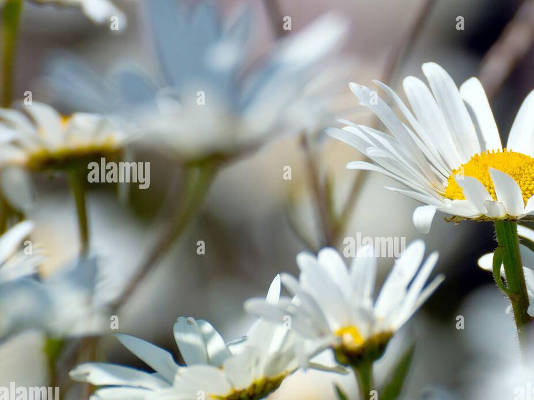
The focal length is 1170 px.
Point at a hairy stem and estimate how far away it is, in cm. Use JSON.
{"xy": [513, 280], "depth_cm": 16.6}
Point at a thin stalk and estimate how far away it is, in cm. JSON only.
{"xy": [177, 223], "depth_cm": 21.7}
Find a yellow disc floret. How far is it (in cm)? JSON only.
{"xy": [506, 164], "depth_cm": 18.3}
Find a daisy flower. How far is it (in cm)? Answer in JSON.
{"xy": [478, 153], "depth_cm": 19.2}
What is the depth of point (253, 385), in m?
0.166
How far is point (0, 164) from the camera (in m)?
0.224
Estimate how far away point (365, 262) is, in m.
0.167
